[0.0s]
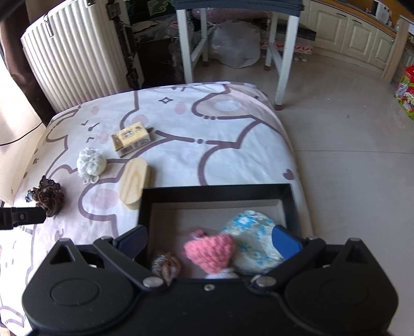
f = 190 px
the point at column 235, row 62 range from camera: 863 millimeters
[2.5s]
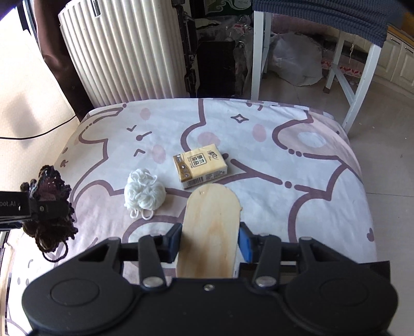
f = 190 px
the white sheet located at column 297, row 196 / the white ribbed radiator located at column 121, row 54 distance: 525 millimeters
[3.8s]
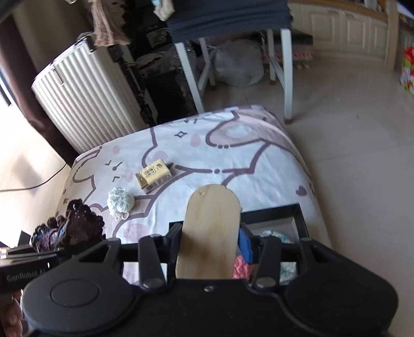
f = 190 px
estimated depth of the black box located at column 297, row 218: 266 millimeters
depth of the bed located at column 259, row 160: 410 millimeters
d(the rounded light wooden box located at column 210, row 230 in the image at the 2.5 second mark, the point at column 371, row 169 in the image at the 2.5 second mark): 676 millimeters
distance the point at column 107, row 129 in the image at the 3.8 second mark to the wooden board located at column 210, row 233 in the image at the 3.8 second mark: 653 millimeters
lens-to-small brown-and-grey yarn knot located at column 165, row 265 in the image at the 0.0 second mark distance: 213 millimeters
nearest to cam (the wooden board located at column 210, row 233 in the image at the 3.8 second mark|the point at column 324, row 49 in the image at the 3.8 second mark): The wooden board located at column 210, row 233 in the image at the 3.8 second mark
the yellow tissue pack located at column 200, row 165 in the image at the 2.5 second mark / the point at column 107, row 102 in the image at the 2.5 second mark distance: 469 millimeters
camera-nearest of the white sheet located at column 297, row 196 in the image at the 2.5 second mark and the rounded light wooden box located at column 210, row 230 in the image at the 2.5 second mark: The rounded light wooden box
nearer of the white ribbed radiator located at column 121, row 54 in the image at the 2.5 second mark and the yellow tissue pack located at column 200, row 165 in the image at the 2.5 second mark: The yellow tissue pack
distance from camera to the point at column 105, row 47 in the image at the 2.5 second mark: 366 millimeters
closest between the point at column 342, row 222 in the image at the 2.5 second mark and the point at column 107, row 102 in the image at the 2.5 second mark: The point at column 342, row 222 in the image at the 2.5 second mark
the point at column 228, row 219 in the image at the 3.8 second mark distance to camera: 125 millimeters
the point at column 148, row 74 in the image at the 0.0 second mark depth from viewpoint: 700 millimeters
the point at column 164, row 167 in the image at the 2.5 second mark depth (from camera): 335 millimeters
